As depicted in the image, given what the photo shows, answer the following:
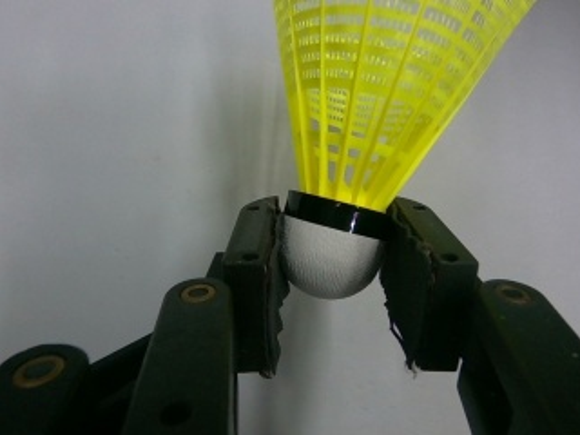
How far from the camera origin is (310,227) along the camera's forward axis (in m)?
0.082

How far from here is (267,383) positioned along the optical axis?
12.8 centimetres

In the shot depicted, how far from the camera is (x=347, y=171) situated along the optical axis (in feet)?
0.258

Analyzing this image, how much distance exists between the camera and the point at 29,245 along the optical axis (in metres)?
0.129

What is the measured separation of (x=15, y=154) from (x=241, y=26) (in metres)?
0.094

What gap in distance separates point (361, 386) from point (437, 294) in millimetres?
76

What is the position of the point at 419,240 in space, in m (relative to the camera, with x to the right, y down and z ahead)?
(0.025, 0.004, 0.077)

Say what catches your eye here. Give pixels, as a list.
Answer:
- mesh skirt (383, 93)

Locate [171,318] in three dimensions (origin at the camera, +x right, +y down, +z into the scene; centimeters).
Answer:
(-2.0, 1.7, 6.6)

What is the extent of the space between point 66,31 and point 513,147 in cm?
17.7

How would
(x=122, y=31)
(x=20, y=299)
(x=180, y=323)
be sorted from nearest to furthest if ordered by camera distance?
1. (x=180, y=323)
2. (x=20, y=299)
3. (x=122, y=31)

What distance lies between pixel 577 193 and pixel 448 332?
12.4 centimetres

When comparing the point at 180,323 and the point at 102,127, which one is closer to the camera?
the point at 180,323

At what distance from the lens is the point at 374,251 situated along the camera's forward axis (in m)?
0.082

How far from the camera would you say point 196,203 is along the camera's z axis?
138mm

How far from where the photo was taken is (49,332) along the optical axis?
12.4 cm

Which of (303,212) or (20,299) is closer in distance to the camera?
(303,212)

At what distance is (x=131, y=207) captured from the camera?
0.135m
